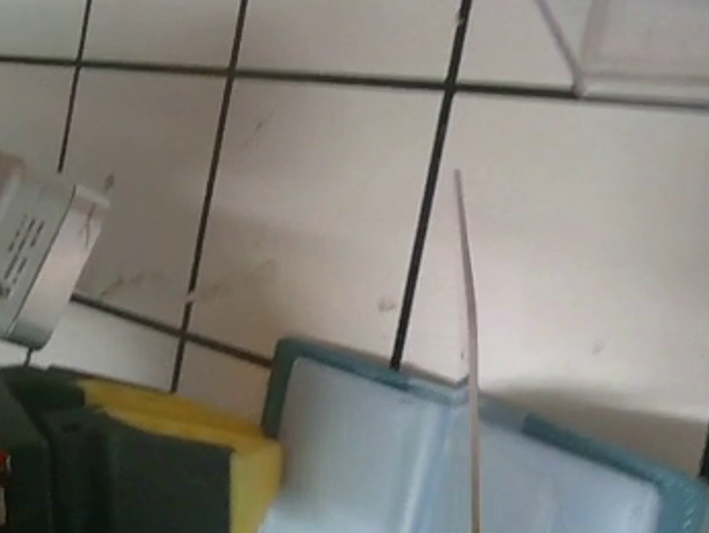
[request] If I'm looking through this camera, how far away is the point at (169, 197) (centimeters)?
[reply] about 33.0 centimeters
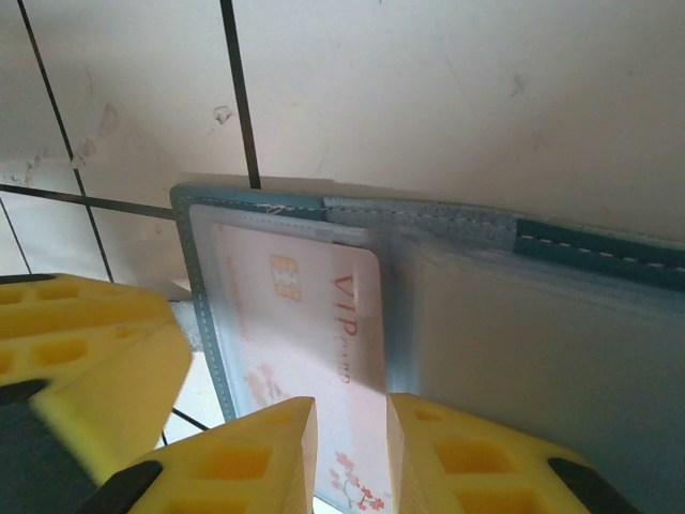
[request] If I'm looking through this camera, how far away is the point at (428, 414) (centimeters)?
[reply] about 8.0 centimeters
